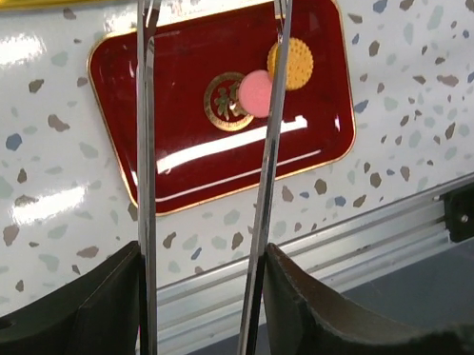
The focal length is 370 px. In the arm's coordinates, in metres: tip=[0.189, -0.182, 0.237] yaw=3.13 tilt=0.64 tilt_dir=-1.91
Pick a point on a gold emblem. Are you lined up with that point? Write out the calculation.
Gold emblem: at (223, 103)
Going straight down, the gripper lands at: (157, 158)
Error right in the picture ≈ 0.064 m
Error up in the picture ≈ 0.053 m
Picture right, in the arm's axes = (cos(yaw), sin(yaw)) = (cos(3.13), sin(3.13)) = (-1.000, 0.012)
Picture up, in the arm's axes = (-sin(yaw), cos(yaw)) = (-0.012, -1.000)
Move = error right × picture right + error up × picture up = 0.064 × (-1.000, 0.012) + 0.053 × (-0.012, -1.000) = (-0.065, -0.052) m
Goal = tip + move = (0.189, -0.182) + (-0.065, -0.052) = (0.124, -0.234) m
Length of the move = √((-0.065)² + (-0.052)²) = 0.083 m
Lined up (within 0.02 m)? 0.083 ≥ 0.02, so no
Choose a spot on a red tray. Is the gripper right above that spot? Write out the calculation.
Red tray: at (198, 164)
Going straight down, the gripper lands at: (157, 158)
Error right in the picture ≈ 0.040 m
Error up in the picture ≈ -0.008 m
Picture right, in the arm's axes = (cos(yaw), sin(yaw)) = (cos(3.13), sin(3.13)) = (-1.000, 0.012)
Picture up, in the arm's axes = (-sin(yaw), cos(yaw)) = (-0.012, -1.000)
Move = error right × picture right + error up × picture up = 0.040 × (-1.000, 0.012) + (-0.008) × (-0.012, -1.000) = (-0.040, 0.008) m
Goal = tip + move = (0.189, -0.182) + (-0.040, 0.008) = (0.149, -0.174) m
Length of the move = √((-0.040)² + 0.008²) = 0.041 m
Lined up (within 0.02 m)? 0.041 ≥ 0.02, so no
